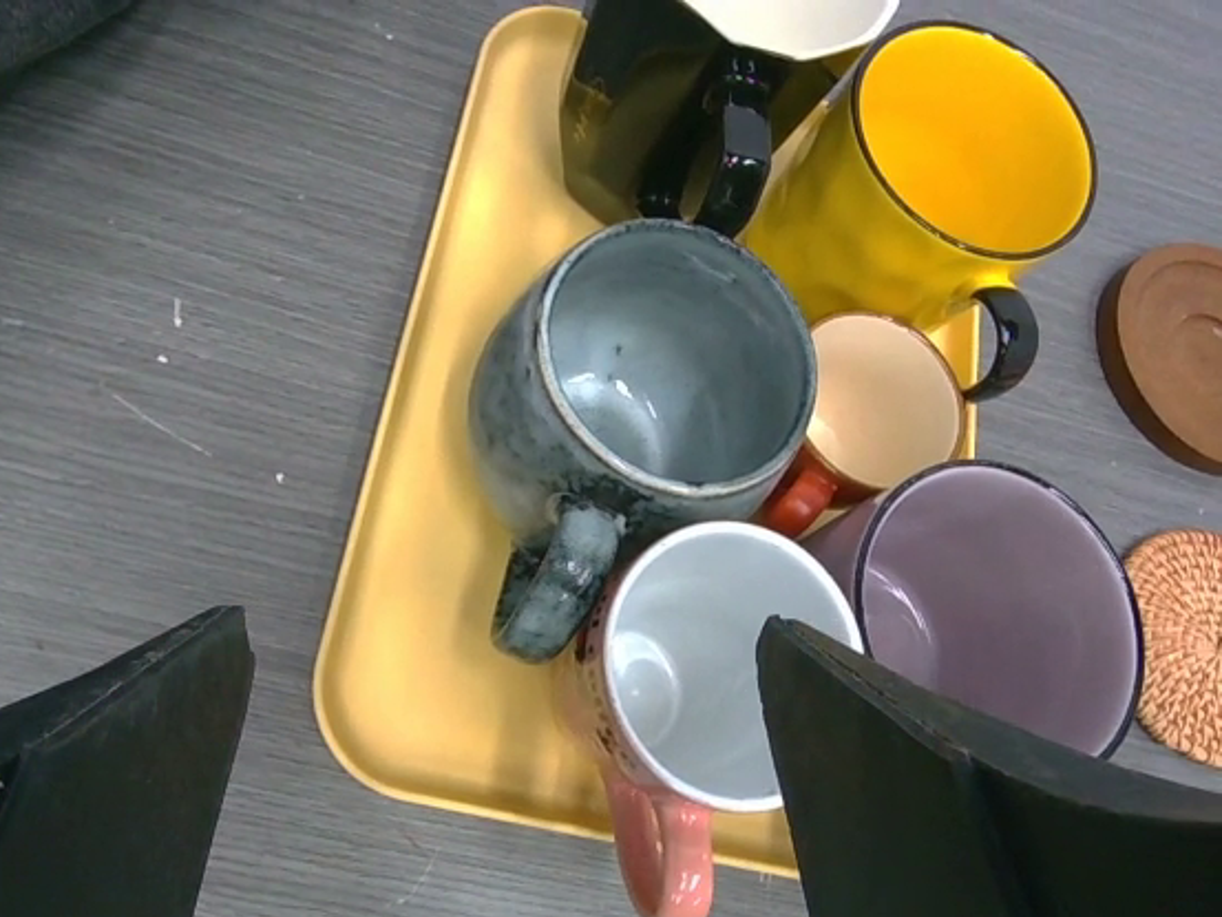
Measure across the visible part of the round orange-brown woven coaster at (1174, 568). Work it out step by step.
Physical size ~ 8.9 cm
Opposite edges: (1173, 531), (1173, 747)
Apparent size = 747 - 531 = 216 px
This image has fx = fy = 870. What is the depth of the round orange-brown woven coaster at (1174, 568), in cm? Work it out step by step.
Depth = focal length * physical size / apparent size = 870 * 8.9 / 216 = 35.8 cm
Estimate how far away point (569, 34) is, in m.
0.347
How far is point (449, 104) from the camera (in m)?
0.333
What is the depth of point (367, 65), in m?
0.330
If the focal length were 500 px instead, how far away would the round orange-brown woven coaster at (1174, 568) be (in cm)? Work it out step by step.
Depth = focal length * physical size / apparent size = 500 * 8.9 / 216 = 20.6 cm
